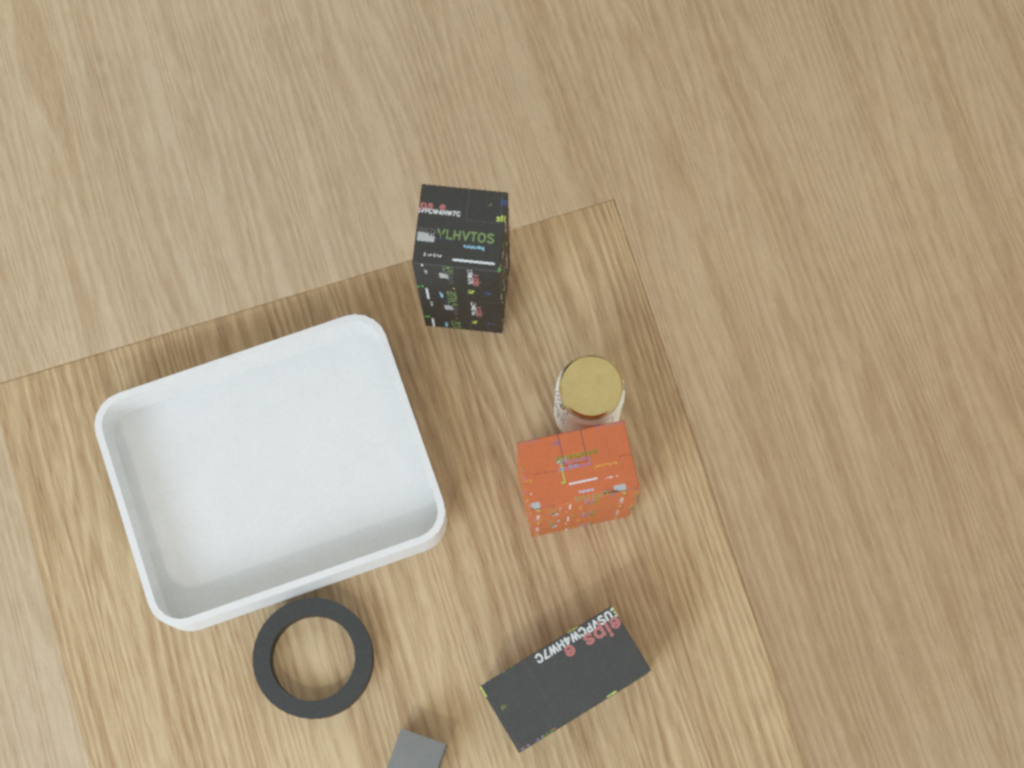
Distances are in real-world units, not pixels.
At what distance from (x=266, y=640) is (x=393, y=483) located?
0.601ft

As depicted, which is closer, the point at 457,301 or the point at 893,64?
the point at 457,301

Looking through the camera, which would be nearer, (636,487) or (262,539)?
(636,487)

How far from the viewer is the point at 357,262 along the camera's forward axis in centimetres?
252.2

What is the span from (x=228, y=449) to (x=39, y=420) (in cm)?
18.0

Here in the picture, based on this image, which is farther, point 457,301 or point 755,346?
point 755,346

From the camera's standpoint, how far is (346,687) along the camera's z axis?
5.303 feet

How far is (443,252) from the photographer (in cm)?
150.4

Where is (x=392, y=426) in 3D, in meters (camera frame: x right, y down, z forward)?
(-0.111, 0.039, 1.688)

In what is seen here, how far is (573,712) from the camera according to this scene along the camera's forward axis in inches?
61.24

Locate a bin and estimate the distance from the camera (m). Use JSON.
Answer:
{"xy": [270, 473], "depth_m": 1.679}

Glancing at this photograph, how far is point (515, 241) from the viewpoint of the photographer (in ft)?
5.67

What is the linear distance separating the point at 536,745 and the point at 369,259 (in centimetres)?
104.6

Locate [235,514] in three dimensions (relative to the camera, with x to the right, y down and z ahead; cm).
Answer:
(-25.4, 12.0, 167.1)

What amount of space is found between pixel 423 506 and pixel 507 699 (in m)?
0.21

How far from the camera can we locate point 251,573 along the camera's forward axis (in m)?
1.66

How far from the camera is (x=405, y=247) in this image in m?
2.53

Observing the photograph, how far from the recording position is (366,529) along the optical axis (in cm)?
166.7
